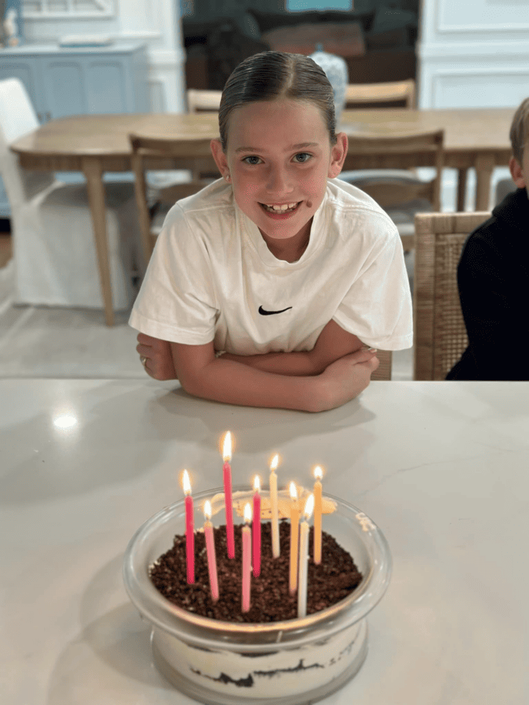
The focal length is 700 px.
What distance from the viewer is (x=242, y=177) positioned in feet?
3.14

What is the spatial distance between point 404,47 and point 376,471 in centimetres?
449

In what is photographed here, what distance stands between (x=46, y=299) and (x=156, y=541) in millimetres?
2842

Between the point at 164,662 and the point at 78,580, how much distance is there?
13 centimetres

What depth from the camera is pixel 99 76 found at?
425 centimetres

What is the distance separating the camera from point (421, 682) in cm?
54

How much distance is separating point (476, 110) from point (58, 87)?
248 centimetres

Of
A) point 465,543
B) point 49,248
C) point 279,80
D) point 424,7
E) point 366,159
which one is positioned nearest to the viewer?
point 465,543

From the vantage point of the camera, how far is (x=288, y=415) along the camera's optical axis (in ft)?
3.12

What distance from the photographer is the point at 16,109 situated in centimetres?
313

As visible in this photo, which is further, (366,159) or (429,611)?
(366,159)

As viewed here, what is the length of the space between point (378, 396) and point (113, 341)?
213cm

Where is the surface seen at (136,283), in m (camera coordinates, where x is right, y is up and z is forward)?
(-0.63, 0.33, 3.44)

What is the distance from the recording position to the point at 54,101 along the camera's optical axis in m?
4.31

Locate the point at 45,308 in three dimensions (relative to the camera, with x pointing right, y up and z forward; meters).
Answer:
(-1.03, 0.21, 3.31)

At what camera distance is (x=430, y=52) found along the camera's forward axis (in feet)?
14.6

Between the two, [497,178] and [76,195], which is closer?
[76,195]

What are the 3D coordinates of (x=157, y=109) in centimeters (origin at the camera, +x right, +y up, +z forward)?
(-72, 163, 473)

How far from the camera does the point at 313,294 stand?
1075mm

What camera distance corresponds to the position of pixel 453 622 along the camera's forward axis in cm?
60

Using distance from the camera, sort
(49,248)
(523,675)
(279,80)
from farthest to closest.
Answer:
1. (49,248)
2. (279,80)
3. (523,675)

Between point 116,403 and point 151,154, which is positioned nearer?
point 116,403

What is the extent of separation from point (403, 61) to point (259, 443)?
4429 millimetres
